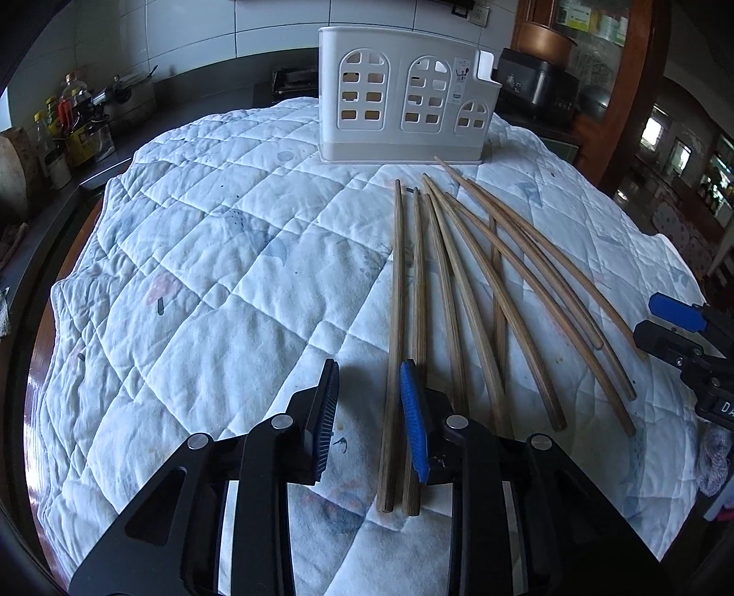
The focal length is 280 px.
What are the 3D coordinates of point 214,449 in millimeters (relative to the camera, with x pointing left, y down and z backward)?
(45, 44, -63)

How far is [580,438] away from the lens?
0.11m

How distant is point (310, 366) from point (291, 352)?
1.3 cm

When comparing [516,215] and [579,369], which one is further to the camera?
[516,215]

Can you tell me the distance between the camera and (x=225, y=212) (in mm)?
207

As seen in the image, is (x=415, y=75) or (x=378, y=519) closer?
(x=378, y=519)

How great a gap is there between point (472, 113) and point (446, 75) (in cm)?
5.8

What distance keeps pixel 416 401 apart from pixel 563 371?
111mm

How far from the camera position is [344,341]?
144 mm

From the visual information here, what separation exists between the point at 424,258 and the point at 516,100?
996 mm

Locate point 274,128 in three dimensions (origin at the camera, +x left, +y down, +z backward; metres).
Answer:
(0.135, -0.239, -0.333)

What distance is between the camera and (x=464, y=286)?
16.5 centimetres

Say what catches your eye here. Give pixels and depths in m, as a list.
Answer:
- white utensil holder (406,114): 0.232 m
- white quilted cloth (220,275): 0.165 m

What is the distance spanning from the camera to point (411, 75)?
198mm

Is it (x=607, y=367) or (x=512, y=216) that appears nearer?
(x=607, y=367)

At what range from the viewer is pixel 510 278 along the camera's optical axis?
0.597 feet

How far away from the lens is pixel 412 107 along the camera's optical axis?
0.23 meters

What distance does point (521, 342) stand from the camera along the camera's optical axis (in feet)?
0.47
